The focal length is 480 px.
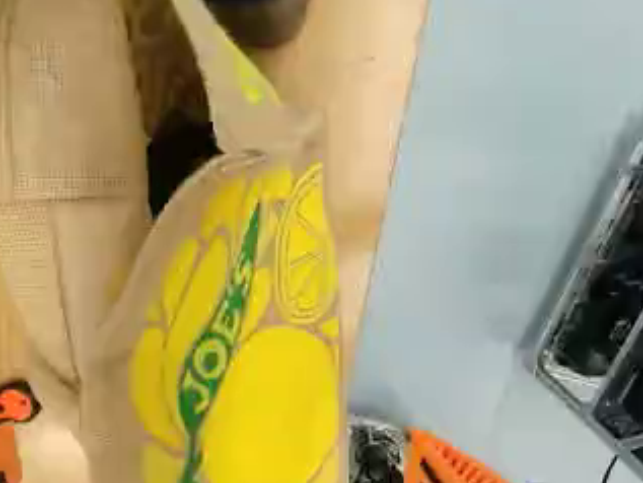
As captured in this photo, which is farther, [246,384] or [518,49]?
[518,49]

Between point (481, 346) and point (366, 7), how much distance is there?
96.8cm

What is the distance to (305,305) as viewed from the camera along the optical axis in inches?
15.24

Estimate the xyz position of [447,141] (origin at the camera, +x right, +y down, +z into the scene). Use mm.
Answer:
(246, -197, 1147)

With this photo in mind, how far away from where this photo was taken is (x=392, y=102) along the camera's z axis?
445 mm

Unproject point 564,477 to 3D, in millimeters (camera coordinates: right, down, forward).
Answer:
(611, 604, 1302)

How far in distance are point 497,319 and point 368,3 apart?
94.4cm

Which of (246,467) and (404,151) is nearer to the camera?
(246,467)

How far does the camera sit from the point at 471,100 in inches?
44.75

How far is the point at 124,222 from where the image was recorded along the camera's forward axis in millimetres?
193

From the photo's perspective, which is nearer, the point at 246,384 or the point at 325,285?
the point at 246,384

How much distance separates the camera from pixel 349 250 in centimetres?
45.9

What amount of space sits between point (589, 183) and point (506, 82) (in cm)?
27.5

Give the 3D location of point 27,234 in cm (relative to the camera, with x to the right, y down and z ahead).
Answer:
(-11.7, -0.5, 18.0)

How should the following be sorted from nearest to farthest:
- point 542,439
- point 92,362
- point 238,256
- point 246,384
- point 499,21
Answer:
point 92,362
point 238,256
point 246,384
point 499,21
point 542,439

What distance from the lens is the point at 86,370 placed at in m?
0.169

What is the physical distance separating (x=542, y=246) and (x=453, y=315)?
0.228m

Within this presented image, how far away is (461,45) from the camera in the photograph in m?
1.118

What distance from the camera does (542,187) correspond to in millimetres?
1177

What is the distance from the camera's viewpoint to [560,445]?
4.217 ft

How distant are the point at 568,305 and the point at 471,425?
1.209ft

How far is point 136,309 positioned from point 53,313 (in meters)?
0.038

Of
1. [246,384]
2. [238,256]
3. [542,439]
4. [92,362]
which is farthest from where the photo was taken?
[542,439]
